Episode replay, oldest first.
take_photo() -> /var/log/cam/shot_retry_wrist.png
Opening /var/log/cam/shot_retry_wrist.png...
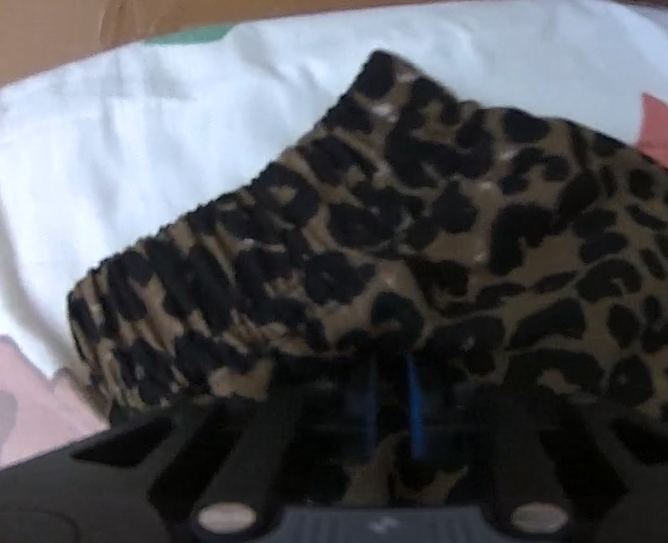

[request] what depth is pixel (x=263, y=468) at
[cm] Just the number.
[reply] 7.2
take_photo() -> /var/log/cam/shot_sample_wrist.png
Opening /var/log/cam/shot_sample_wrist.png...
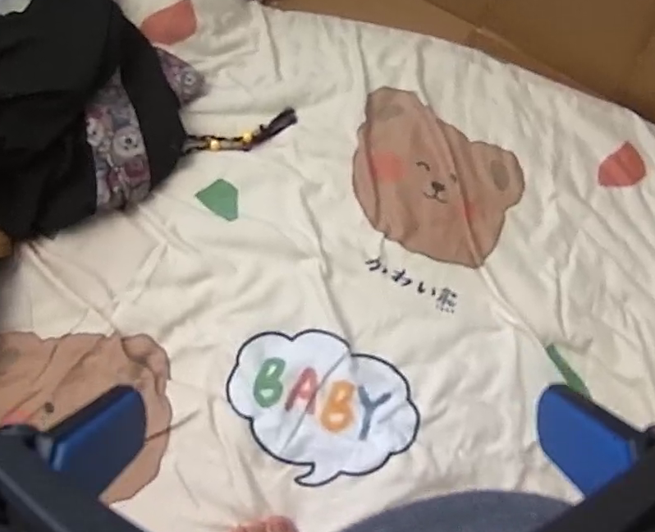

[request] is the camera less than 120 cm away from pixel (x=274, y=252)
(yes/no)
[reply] yes
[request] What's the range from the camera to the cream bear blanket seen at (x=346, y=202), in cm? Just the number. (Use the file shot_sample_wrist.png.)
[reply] 62.7
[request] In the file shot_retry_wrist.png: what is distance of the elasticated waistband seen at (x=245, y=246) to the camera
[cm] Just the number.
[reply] 14.6
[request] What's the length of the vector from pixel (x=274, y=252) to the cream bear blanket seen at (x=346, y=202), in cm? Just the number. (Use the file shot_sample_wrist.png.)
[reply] 9.3
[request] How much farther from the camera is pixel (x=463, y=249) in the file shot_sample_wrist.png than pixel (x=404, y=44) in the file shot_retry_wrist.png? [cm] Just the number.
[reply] 42.2
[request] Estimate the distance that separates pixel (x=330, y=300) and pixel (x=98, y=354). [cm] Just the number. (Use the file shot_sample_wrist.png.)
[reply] 22.9
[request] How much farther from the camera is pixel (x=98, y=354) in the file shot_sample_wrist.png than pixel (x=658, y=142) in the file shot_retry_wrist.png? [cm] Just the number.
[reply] 37.1
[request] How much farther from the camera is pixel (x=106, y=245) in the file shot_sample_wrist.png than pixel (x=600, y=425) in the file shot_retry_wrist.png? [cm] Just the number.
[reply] 51.5
